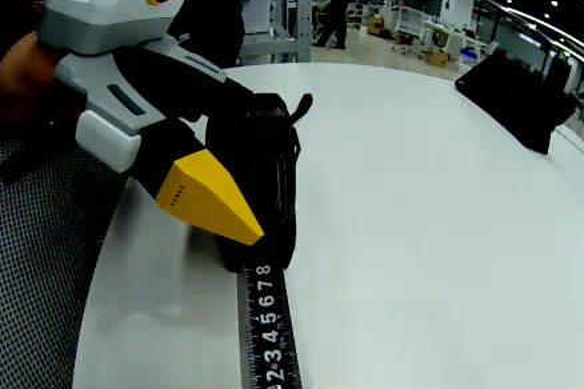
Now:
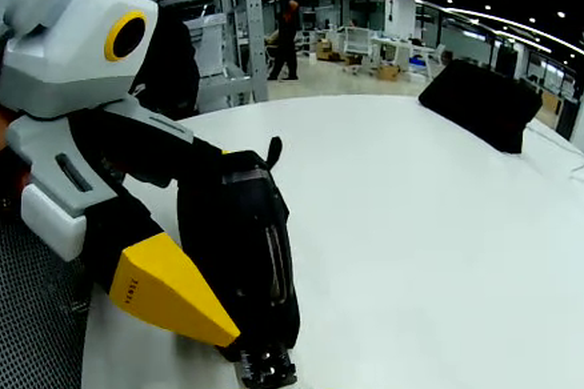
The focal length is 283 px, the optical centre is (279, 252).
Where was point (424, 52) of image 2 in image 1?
[477, 45]
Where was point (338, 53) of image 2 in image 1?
[389, 31]
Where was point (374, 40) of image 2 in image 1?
[427, 24]
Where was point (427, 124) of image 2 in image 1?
[460, 110]
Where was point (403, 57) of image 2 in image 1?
[454, 46]
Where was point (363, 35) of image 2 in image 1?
[417, 17]
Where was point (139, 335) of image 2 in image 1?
[153, 256]
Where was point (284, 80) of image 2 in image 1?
[331, 48]
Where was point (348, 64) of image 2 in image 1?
[398, 43]
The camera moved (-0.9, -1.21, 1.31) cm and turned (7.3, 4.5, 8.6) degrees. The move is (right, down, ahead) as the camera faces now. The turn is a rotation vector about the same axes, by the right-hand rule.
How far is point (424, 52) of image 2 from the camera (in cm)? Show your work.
Same point in image 1: (477, 45)
Lens distortion: too large to triangulate
Depth ≈ 314.9 cm
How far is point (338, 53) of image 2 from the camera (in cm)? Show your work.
Same point in image 1: (389, 31)
Lens distortion: too large to triangulate
Depth ≈ 388.8 cm
